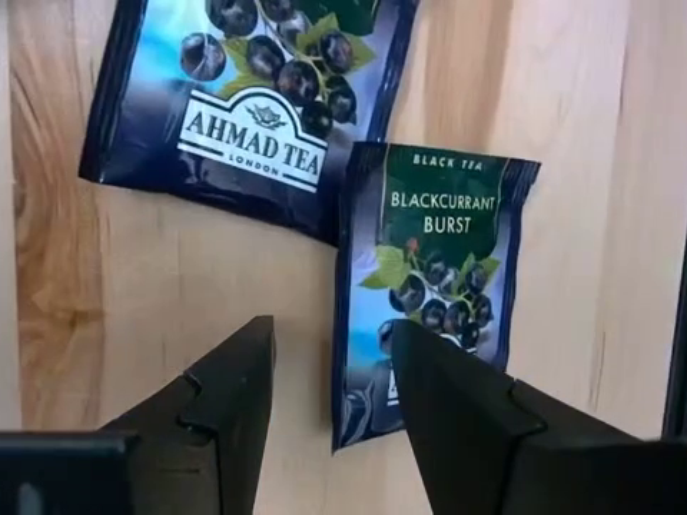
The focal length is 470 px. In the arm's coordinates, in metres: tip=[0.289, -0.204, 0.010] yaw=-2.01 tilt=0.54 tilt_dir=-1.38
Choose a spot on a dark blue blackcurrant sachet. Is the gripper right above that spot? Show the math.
Dark blue blackcurrant sachet: at (246, 86)
Spot straight below the gripper: (332, 338)
Offset right in the picture ≈ -0.023 m
Offset up in the picture ≈ 0.056 m
Picture right, in the arm's axes = (cos(yaw), sin(yaw)) = (cos(-2.01), sin(-2.01)) = (-0.425, -0.905)
Picture up, in the arm's axes = (-sin(yaw), cos(yaw)) = (0.905, -0.425)
Move = offset right × picture right + offset up × picture up = -0.023 × (-0.425, -0.905) + 0.056 × (0.905, -0.425) = (0.060, -0.003) m
Goal = tip + move = (0.289, -0.204) + (0.060, -0.003) = (0.349, -0.207) m
Length of the move = √(0.060² + (-0.003)²) = 0.060 m
Lined up (within 0.02 m)? 0.060 ≥ 0.02, so no
